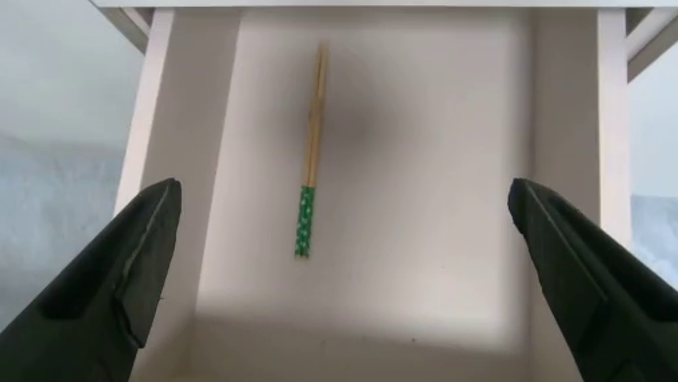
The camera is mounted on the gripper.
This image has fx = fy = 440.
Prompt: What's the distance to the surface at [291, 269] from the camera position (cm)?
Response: about 46.1 cm

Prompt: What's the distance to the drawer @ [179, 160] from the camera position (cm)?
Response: about 39.0 cm

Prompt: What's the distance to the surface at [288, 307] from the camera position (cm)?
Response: about 45.0 cm

